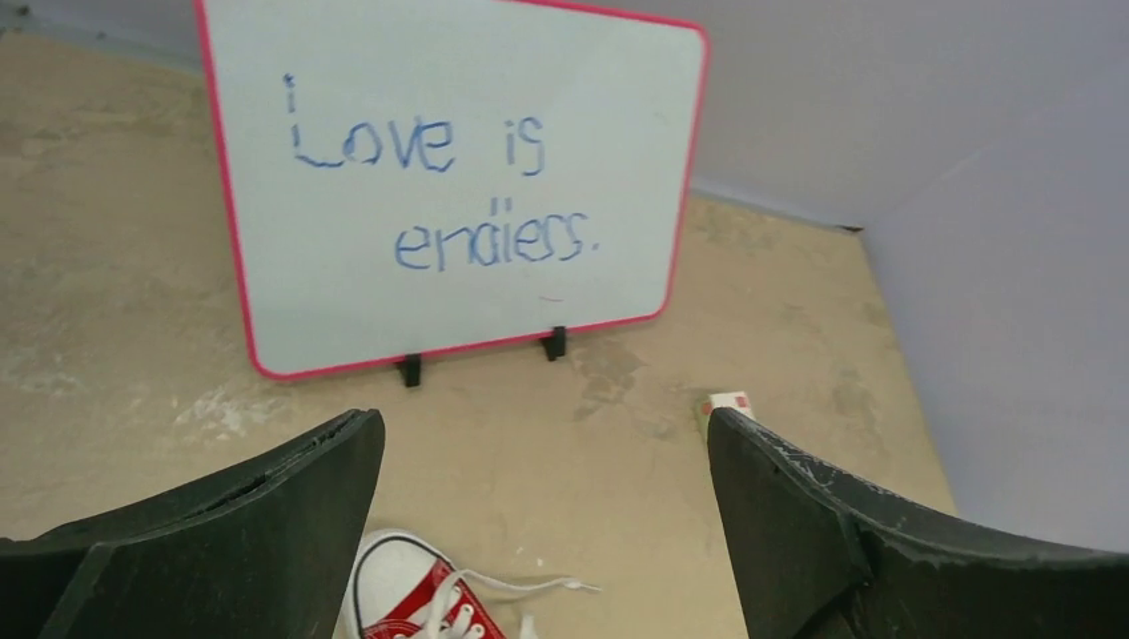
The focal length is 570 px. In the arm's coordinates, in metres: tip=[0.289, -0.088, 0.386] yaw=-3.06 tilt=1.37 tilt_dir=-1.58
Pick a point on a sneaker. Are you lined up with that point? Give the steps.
Sneaker: pixel (409, 595)
Where the gripper would land if lowered vertically: (360, 574)
Error right in the image ~ 0.032 m
Error up in the image ~ -0.017 m
Image right, in the arm's axes = (cos(yaw), sin(yaw)) = (cos(-3.06), sin(-3.06)) = (-0.997, -0.082)
Image up, in the arm's axes = (-sin(yaw), cos(yaw)) = (0.082, -0.997)
Move = error right * image right + error up * image up = 0.032 * (-0.997, -0.082) + (-0.017) * (0.082, -0.997) = (-0.033, 0.014) m
New position = tip + move = (0.289, -0.088) + (-0.033, 0.014) = (0.256, -0.074) m
Distance to move = sqrt((-0.033)**2 + 0.014**2) = 0.036 m
Lined up (within 0.02 m)? 0.036 >= 0.02, so no
